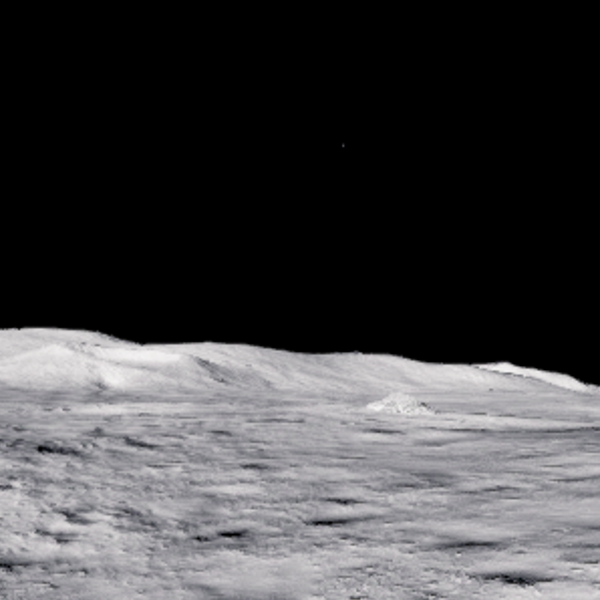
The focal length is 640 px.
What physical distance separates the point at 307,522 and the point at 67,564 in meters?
3.26

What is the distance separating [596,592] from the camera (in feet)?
18.0

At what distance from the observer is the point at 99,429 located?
925 inches

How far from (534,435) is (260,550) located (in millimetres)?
9635

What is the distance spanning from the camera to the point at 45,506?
9868 mm

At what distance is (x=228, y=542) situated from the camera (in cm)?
824

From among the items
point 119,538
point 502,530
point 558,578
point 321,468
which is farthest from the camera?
point 321,468

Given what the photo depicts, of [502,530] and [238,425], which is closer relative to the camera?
[502,530]

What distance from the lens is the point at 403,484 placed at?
10611 millimetres

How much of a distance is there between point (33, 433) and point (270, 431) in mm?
9129

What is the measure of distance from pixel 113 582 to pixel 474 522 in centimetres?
442

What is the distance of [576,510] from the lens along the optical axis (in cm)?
820

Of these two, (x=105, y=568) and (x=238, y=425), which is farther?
(x=238, y=425)

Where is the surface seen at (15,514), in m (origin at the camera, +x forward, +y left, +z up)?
(9.43, 4.40, -3.36)

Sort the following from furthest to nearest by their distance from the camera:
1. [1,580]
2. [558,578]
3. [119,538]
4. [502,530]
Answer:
[119,538], [502,530], [1,580], [558,578]

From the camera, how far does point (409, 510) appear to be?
9161 mm

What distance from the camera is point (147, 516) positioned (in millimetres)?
9551

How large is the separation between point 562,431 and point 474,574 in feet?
36.3

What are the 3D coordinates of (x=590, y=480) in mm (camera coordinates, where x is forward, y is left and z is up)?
(10097, -4445, -2865)

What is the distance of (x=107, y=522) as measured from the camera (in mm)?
9143

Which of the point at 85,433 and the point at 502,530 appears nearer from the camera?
the point at 502,530

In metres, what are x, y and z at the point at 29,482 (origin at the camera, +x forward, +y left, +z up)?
(11.33, 5.00, -3.42)

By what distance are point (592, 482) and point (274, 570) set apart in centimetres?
559
